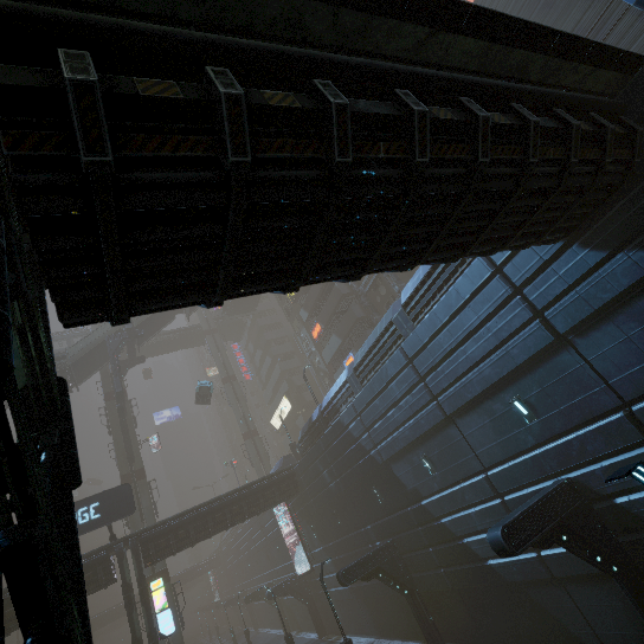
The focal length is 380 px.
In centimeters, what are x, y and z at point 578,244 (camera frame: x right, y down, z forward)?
(697, -213, 1059)

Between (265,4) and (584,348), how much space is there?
38.1ft

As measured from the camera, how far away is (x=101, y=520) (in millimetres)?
23647

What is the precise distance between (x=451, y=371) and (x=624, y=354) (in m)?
5.74

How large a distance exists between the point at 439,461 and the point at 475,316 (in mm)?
7206

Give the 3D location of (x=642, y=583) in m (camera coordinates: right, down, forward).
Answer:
(8.64, 7.04, 10.92)

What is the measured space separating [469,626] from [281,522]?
23049mm

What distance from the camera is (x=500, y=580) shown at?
15.5m

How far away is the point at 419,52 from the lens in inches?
235

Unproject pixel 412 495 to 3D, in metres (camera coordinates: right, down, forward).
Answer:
(4.47, 8.61, 19.42)

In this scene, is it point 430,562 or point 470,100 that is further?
point 430,562

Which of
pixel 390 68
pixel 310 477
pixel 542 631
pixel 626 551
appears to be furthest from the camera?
pixel 310 477

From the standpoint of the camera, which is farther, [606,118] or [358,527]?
[358,527]

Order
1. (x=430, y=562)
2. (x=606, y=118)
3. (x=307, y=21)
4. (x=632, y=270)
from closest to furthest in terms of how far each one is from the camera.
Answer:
(x=307, y=21)
(x=606, y=118)
(x=632, y=270)
(x=430, y=562)

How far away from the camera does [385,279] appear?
3638 centimetres

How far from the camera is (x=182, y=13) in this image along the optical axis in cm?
414

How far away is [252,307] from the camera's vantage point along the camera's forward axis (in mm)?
58056

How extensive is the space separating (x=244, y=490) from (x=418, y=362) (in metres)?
19.8

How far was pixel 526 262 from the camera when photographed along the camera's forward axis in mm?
11878

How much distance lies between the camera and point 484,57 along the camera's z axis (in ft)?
21.9

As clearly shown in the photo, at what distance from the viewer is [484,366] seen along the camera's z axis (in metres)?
14.0

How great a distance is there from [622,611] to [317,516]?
2127 cm
